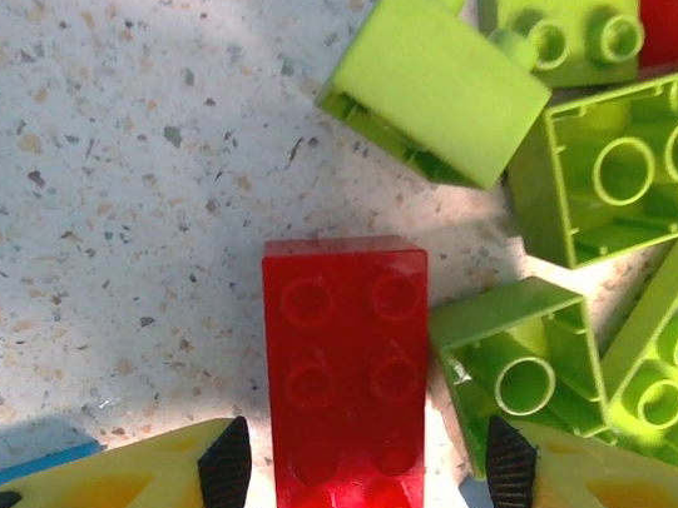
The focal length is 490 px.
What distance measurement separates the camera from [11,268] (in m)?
0.10

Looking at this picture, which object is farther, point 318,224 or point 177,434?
point 318,224

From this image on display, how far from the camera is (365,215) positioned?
10.9 cm

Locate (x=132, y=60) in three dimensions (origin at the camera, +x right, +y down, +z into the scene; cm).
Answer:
(-4.0, -3.8, 9.8)

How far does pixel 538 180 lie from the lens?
3.73 inches

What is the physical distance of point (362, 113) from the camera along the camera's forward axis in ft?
0.33

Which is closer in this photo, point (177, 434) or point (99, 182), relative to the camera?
point (177, 434)

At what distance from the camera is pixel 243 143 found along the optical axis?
103 mm

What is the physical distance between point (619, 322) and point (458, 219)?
53 mm

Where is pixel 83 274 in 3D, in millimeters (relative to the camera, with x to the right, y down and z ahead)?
(-53, 4, 104)

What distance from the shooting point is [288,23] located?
10.0cm

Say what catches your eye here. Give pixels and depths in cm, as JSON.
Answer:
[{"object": "red two-by-four lego", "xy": [346, 367], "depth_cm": 9.4}]

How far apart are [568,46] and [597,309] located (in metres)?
0.07

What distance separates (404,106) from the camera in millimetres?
75

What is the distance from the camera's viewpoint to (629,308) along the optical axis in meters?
0.12

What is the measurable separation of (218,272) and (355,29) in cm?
5.9

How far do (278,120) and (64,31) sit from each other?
0.04 meters
